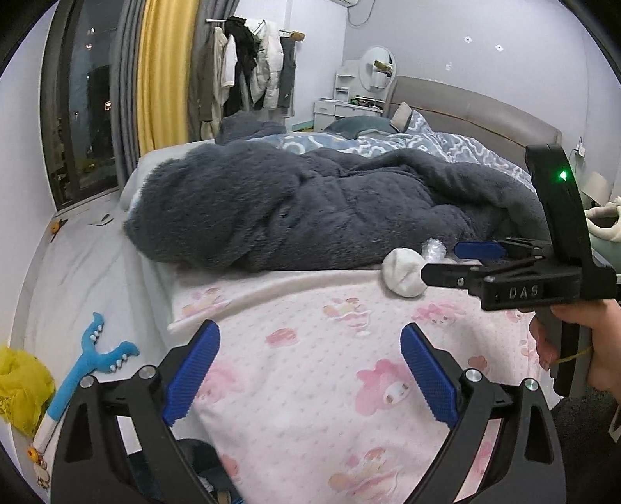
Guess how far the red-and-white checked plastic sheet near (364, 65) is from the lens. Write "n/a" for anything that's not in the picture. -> n/a
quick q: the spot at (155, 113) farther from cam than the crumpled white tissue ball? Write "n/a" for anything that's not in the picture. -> yes
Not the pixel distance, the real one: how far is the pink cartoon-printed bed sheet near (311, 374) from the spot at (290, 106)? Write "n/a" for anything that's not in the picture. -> approx. 2114mm
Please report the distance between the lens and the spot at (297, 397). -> approx. 172mm
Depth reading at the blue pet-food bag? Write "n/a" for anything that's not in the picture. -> n/a
